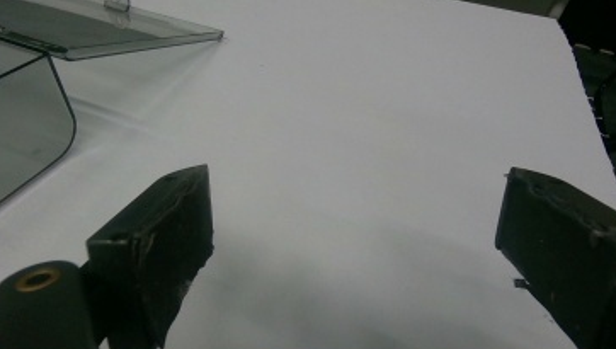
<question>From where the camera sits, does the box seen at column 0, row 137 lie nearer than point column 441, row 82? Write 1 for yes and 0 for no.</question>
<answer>1</answer>
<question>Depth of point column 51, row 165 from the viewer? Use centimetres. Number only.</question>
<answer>16</answer>
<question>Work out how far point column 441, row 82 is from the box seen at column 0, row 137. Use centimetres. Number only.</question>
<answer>24</answer>
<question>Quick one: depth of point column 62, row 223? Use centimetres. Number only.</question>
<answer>14</answer>
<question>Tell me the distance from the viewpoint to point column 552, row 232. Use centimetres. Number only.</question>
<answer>7</answer>
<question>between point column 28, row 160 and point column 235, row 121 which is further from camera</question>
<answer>point column 235, row 121</answer>
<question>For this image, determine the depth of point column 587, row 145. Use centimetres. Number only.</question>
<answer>21</answer>
